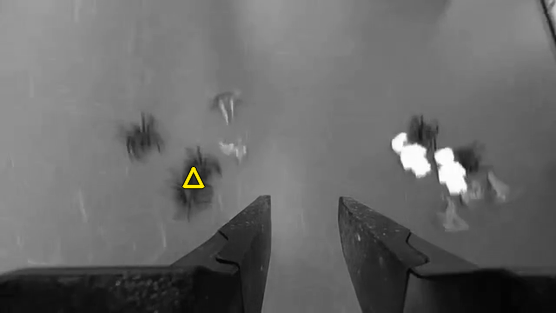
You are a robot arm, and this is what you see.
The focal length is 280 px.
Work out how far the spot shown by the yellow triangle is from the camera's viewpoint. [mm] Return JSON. {"result_mm": 196}
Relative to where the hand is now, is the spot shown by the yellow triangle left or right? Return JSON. {"result": "left"}
